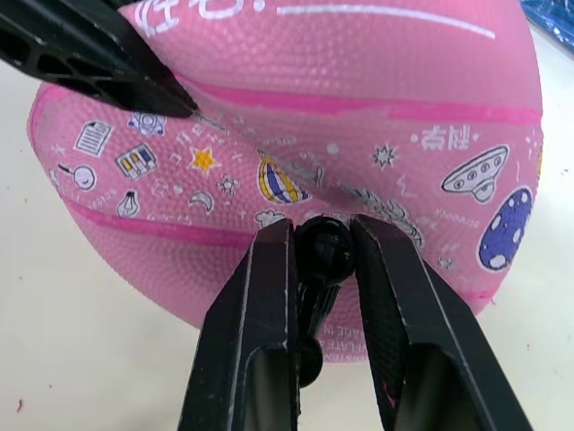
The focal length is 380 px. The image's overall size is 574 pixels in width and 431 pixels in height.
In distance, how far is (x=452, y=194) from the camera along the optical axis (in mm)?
93

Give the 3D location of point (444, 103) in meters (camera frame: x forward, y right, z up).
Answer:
(0.080, 0.033, 0.024)

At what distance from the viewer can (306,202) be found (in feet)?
0.352

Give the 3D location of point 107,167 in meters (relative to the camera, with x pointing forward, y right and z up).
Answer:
(0.106, -0.050, 0.013)

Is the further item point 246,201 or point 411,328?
point 246,201

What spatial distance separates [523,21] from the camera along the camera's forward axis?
8.6cm

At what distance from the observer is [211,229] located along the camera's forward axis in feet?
0.364

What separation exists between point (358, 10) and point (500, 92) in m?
0.037

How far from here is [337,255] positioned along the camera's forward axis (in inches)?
3.74

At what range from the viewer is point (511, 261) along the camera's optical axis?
11.1 centimetres

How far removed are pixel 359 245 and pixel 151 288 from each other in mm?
67

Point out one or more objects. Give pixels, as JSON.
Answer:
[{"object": "small black needle fitting", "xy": [323, 250]}]

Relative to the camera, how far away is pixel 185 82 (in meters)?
0.082

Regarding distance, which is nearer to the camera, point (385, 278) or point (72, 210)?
point (385, 278)

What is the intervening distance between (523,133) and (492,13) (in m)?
0.029

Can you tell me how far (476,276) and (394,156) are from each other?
0.160 feet

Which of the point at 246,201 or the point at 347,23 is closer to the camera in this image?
the point at 347,23

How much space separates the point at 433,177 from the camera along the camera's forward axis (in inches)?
3.51
